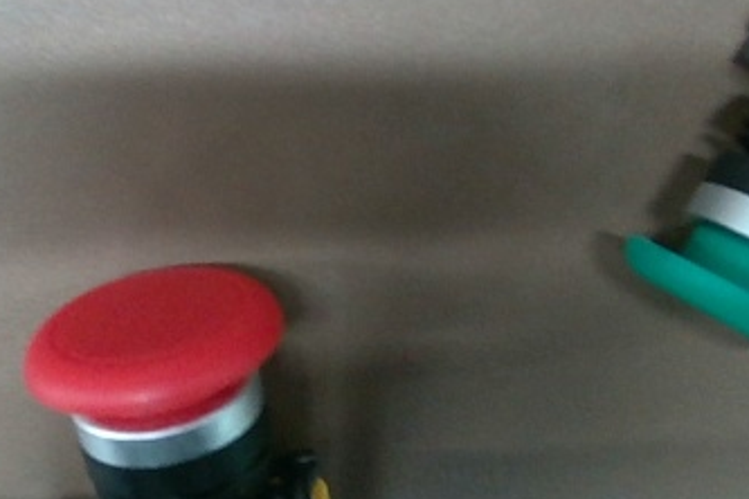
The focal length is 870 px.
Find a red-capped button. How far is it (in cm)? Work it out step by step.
Pixel: (151, 349)
Endpoints: (28, 381), (281, 318)
Span in pixels = sqrt((281 - 28)^2 + (381 - 318)^2) = 261 px
Real span ≈ 3.8 cm
Distance from the camera = focal length * real span / span in pixels = 870 * 3.8 / 261 = 12.7 cm
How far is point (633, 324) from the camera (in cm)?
15.5
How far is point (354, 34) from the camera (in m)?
0.139
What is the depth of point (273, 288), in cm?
15.1
